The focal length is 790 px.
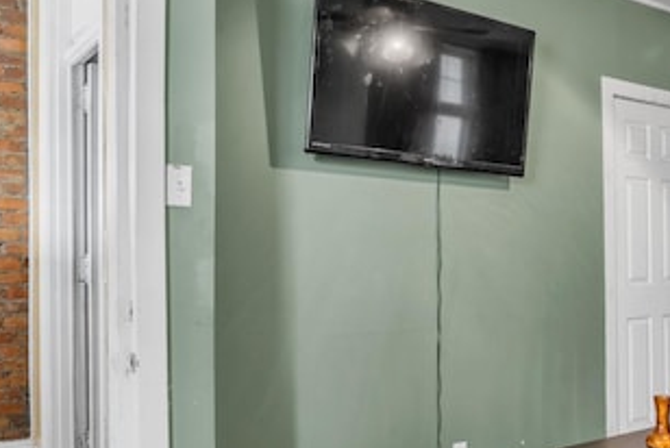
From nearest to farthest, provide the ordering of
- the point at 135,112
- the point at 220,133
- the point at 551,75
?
the point at 135,112
the point at 220,133
the point at 551,75

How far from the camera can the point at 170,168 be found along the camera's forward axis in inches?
96.8

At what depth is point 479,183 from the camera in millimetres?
3688

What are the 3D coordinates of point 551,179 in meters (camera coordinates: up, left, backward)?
(0.23, -1.10, -3.93)

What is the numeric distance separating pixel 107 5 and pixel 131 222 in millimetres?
642

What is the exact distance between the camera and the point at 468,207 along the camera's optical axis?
3.65 metres

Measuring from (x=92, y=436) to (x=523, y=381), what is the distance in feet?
6.45

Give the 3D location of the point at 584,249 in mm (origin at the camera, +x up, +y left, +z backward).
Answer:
(-134, -1315, -4052)

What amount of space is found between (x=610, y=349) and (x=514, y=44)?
1.72 m

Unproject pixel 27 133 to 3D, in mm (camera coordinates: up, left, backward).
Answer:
(436, 1442, -4114)

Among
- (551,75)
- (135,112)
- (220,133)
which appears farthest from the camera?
(551,75)

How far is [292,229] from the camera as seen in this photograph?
3.20 metres

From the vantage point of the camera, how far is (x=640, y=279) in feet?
14.0

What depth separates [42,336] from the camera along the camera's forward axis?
3882 mm

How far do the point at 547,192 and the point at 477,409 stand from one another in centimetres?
114

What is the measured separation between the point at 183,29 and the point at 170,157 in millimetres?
388

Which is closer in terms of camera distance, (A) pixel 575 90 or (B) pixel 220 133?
(B) pixel 220 133

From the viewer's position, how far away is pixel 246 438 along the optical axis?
10.1 ft

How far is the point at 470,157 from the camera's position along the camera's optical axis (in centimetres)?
355

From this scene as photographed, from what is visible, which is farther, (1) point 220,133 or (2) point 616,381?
(2) point 616,381

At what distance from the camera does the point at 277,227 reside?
317 cm

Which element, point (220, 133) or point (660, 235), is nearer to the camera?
point (220, 133)

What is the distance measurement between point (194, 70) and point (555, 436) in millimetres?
2588
